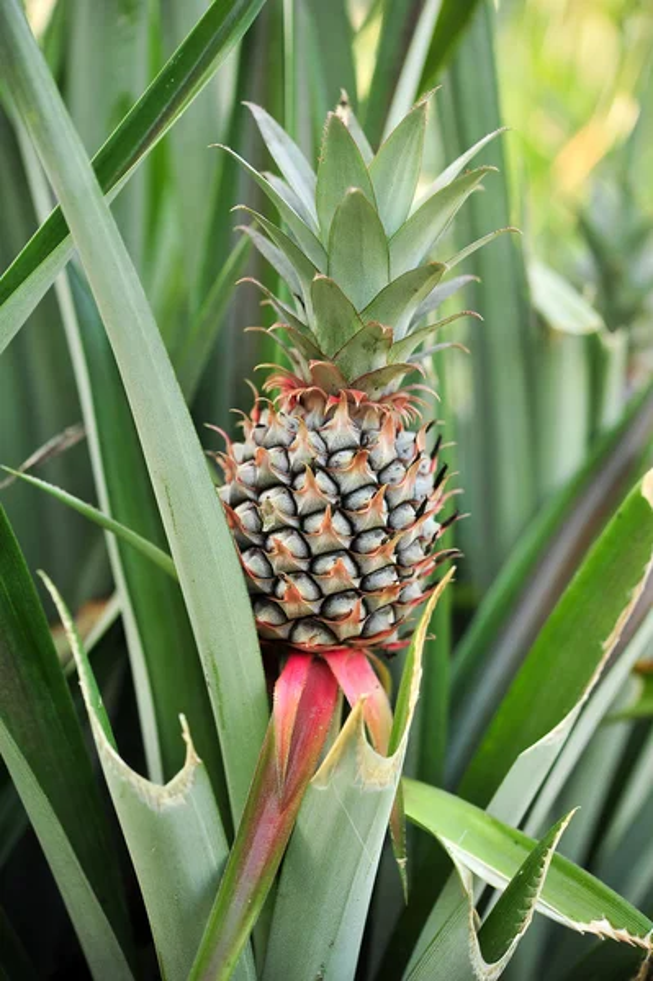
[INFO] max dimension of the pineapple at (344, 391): 259 millimetres
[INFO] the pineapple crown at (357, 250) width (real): 137 millimetres
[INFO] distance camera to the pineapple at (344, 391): 588 millimetres
